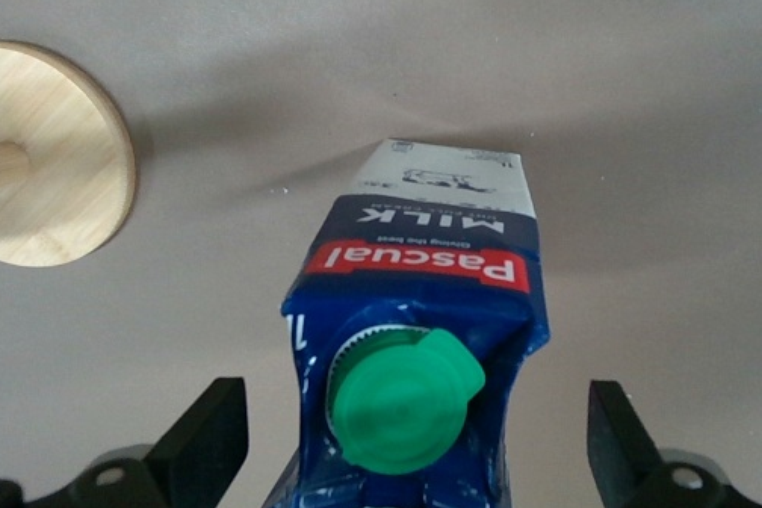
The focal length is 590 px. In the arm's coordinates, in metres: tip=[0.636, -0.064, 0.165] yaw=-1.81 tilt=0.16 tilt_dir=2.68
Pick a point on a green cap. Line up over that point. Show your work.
Green cap: at (404, 387)
Going straight down, the gripper lands at: (417, 415)
Error right in the picture ≈ 0.001 m
Error up in the picture ≈ 0.028 m
Picture right, in the arm's axes = (cos(yaw), sin(yaw)) = (cos(-1.81), sin(-1.81)) = (-0.237, -0.972)
Picture up, in the arm's axes = (-sin(yaw), cos(yaw)) = (0.972, -0.237)
Move = error right × picture right + error up × picture up = 0.001 × (-0.237, -0.972) + 0.028 × (0.972, -0.237) = (0.027, -0.008) m
New position = tip + move = (0.636, -0.064) + (0.027, -0.008) = (0.663, -0.072) m
Distance to move = √(0.027² + (-0.008)²) = 0.028 m
Lined up before moving (within 0.02 m)? 0.028 ≥ 0.02, so no
